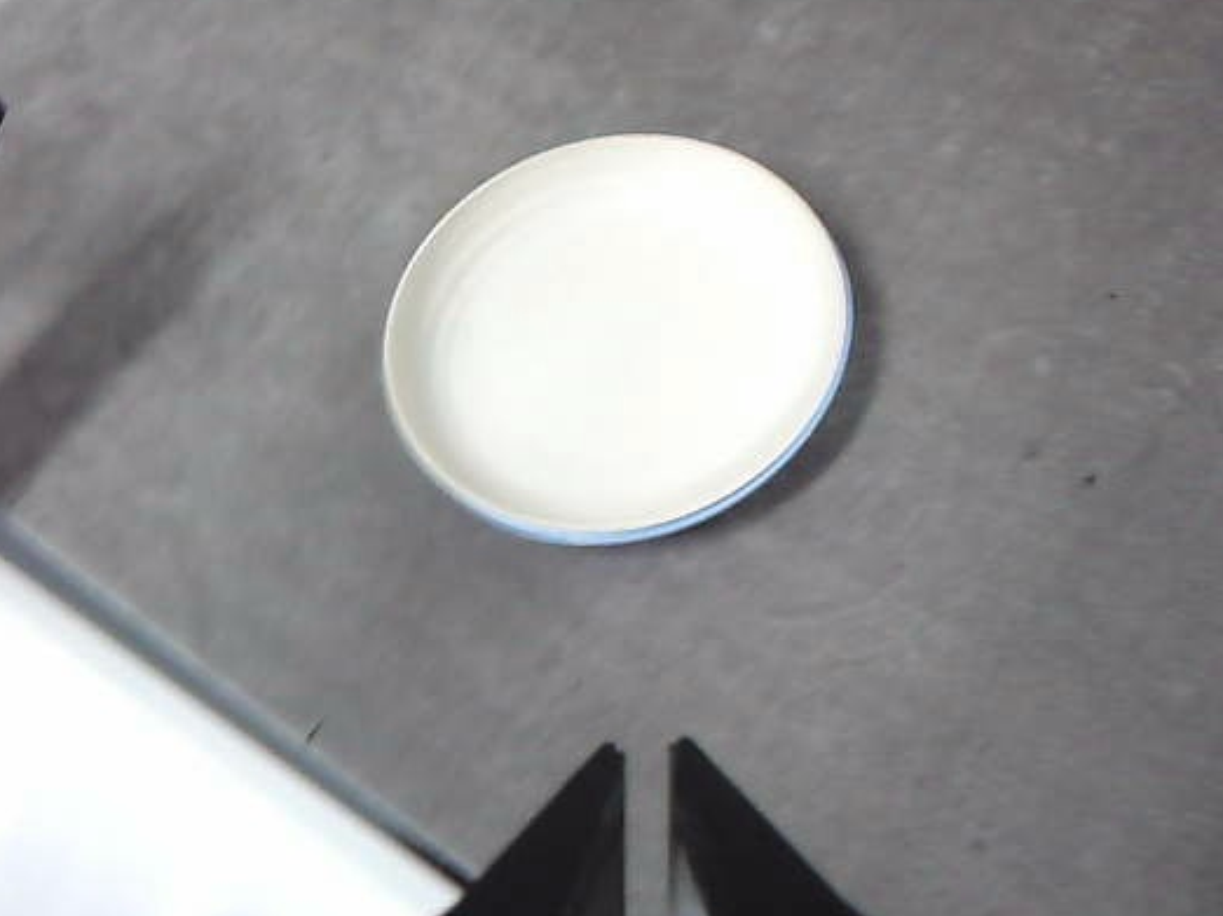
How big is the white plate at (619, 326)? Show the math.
Physical span ≈ 20.1 cm
Edges: (456, 497), (776, 178)
Span in the image = √((776 − 456)² + (497 − 178)²) = 452 px
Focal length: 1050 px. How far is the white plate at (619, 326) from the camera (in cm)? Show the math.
Distance = focal length × physical span / span in the image = 1050 × 20.1 / 452 = 46.7 cm
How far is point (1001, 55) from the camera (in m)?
0.510
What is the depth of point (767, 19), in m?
0.554
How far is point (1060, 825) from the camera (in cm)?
36.5
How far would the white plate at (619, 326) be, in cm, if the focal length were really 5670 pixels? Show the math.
Distance = focal length × physical span / span in the image = 5670 × 20.1 / 452 = 252.1 cm
